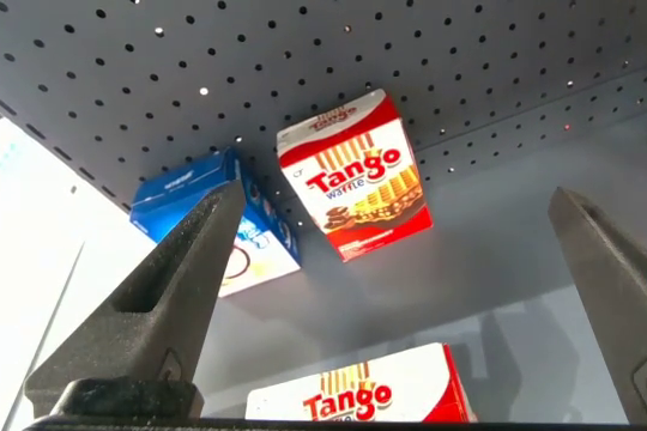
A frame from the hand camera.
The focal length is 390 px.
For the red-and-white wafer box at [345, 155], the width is 104 millimetres.
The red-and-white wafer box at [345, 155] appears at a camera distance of 315 millimetres.
